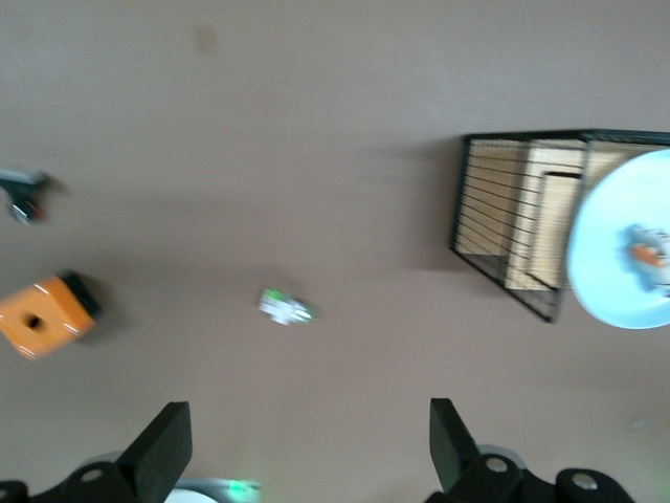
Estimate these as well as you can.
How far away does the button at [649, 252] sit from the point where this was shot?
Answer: 15.4 inches
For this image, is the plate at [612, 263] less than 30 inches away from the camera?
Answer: Yep
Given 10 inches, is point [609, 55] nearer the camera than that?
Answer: Nope
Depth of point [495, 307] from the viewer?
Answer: 23.8 inches
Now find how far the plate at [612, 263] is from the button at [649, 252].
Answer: 1.3 inches
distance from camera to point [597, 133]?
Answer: 11.9 inches
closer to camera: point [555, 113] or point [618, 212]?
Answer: Point [618, 212]
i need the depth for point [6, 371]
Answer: 22.6 inches
